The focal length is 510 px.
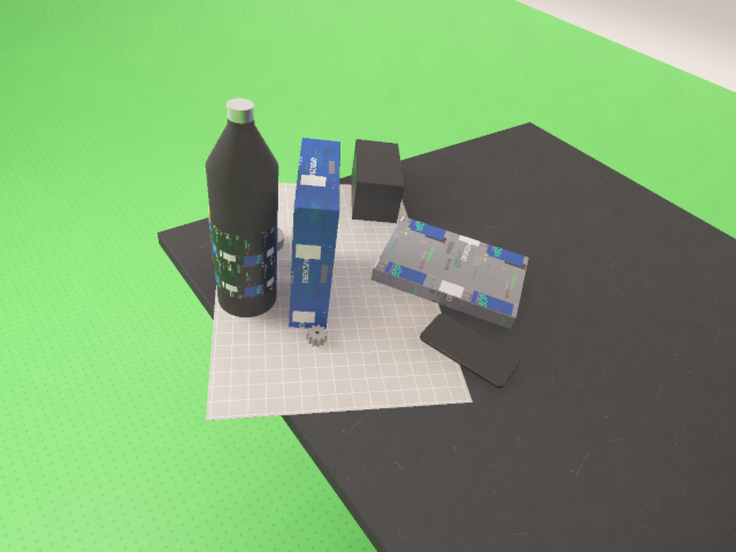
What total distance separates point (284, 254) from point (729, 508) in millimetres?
719

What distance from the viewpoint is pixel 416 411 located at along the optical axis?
2.244 feet

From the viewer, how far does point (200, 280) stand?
0.808 m

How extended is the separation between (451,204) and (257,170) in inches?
21.39

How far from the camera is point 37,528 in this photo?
3.830ft

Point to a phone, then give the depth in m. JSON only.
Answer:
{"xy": [470, 350], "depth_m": 0.763}

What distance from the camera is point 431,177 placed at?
3.697ft

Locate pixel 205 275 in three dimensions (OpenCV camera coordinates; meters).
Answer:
(-0.258, -0.001, 0.817)

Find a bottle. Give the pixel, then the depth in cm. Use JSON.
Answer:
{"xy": [244, 214], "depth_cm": 63.7}

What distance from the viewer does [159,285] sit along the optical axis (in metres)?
1.755

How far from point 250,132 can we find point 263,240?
0.145 m

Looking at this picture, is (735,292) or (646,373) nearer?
(646,373)

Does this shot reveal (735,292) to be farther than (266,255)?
Yes

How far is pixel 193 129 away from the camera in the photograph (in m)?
2.544

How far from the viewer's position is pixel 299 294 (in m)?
0.715

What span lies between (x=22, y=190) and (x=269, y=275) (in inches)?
71.11

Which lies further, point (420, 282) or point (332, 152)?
point (420, 282)

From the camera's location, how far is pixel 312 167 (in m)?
0.683

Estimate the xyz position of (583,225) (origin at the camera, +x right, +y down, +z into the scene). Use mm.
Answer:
(449, -104, 1067)

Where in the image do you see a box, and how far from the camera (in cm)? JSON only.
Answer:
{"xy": [376, 181], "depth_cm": 92.8}
